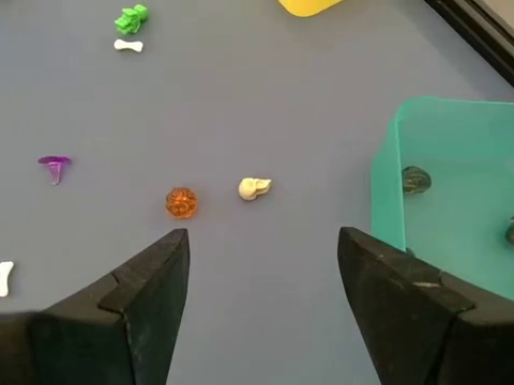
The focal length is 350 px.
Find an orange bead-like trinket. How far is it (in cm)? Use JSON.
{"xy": [181, 198], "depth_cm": 25.8}
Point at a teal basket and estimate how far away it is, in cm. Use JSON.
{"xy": [493, 149], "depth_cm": 25.1}
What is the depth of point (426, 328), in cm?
6.6
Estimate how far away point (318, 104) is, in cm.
28.8
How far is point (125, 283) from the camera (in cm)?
7.1
